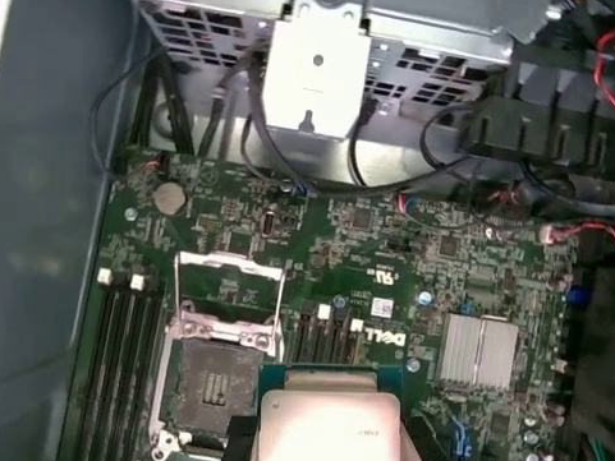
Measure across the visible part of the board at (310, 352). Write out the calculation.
Actual size ≈ 30.3 cm
Edge pixels: (84, 316), (553, 391)
Apparent size = sqrt((553 - 84)^2 + (391 - 316)^2) = 475 px
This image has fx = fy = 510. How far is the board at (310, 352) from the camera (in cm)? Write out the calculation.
Distance = focal length * actual size / apparent size = 510 * 30.3 / 475 = 32.5 cm
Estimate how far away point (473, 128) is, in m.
0.259
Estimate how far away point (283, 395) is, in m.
0.150
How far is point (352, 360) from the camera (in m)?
0.323
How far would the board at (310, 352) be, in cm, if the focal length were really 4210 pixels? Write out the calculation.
Distance = focal length * actual size / apparent size = 4210 * 30.3 / 475 = 268.6 cm
